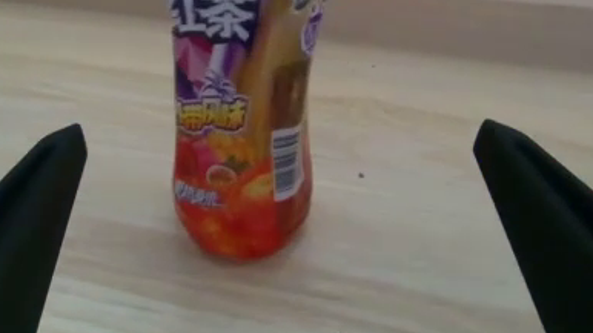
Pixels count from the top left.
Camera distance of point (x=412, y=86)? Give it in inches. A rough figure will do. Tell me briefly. Maybe 15 inches.
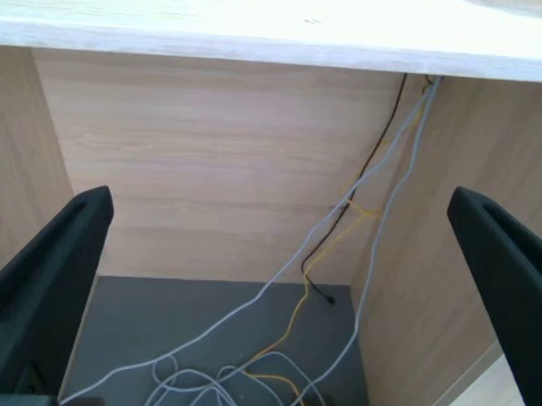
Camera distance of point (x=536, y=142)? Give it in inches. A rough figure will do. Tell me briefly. Maybe 23 inches.
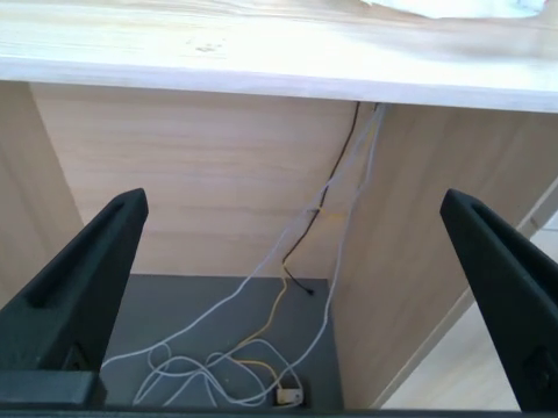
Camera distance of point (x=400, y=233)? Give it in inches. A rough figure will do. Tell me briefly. Maybe 29 inches.
